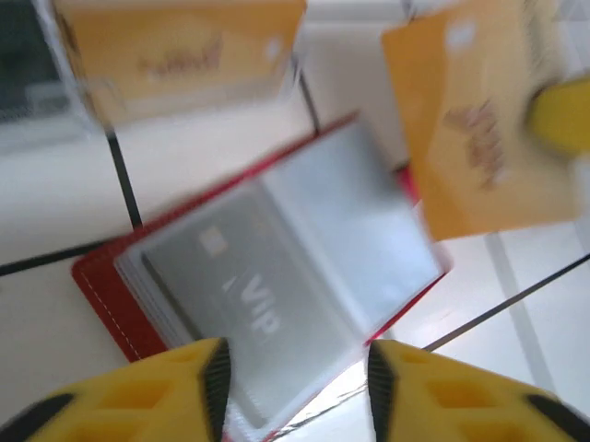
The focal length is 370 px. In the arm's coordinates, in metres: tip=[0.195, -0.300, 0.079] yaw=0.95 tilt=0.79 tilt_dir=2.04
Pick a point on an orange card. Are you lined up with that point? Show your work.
Orange card: at (462, 138)
Spot straight below the gripper: (233, 336)
Offset right in the image ≈ 0.070 m
Offset up in the image ≈ 0.076 m
Image right, in the arm's axes = (cos(yaw), sin(yaw)) = (cos(0.95), sin(0.95)) = (0.582, 0.813)
Image up, in the arm's axes = (-sin(yaw), cos(yaw)) = (-0.813, 0.582)
Move = offset right * image right + offset up * image up = 0.070 * (0.582, 0.813) + 0.076 * (-0.813, 0.582) = (-0.021, 0.101) m
Target = tip + move = (0.195, -0.300) + (-0.021, 0.101) = (0.174, -0.199) m
Length of the move = sqrt((-0.021)^2 + 0.101^2) = 0.103 m
Lined up (within 0.02 m)? 0.103 >= 0.02, so no
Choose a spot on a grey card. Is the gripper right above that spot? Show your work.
Grey card: at (240, 285)
Spot straight below the gripper: (233, 336)
Offset right in the image ≈ 0.001 m
Offset up in the image ≈ 0.021 m
Image right, in the arm's axes = (cos(yaw), sin(yaw)) = (cos(0.95), sin(0.95)) = (0.582, 0.813)
Image up, in the arm's axes = (-sin(yaw), cos(yaw)) = (-0.813, 0.582)
Move = offset right * image right + offset up * image up = 0.001 * (0.582, 0.813) + 0.021 * (-0.813, 0.582) = (-0.016, 0.013) m
Target = tip + move = (0.195, -0.300) + (-0.016, 0.013) = (0.179, -0.287) m
Length of the move = sqrt((-0.016)^2 + 0.013^2) = 0.021 m
Lined up (within 0.02 m)? 0.021 >= 0.02, so no
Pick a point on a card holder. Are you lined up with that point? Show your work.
Card holder: at (111, 285)
Spot straight below the gripper: (233, 336)
Offset right in the image ≈ -0.048 m
Offset up in the image ≈ 0.019 m
Image right, in the arm's axes = (cos(yaw), sin(yaw)) = (cos(0.95), sin(0.95)) = (0.582, 0.813)
Image up, in the arm's axes = (-sin(yaw), cos(yaw)) = (-0.813, 0.582)
Move = offset right * image right + offset up * image up = -0.048 * (0.582, 0.813) + 0.019 * (-0.813, 0.582) = (-0.043, -0.028) m
Target = tip + move = (0.195, -0.300) + (-0.043, -0.028) = (0.152, -0.328) m
Length of the move = sqrt((-0.043)^2 + (-0.028)^2) = 0.051 m
Lined up (within 0.02 m)? 0.051 >= 0.02, so no
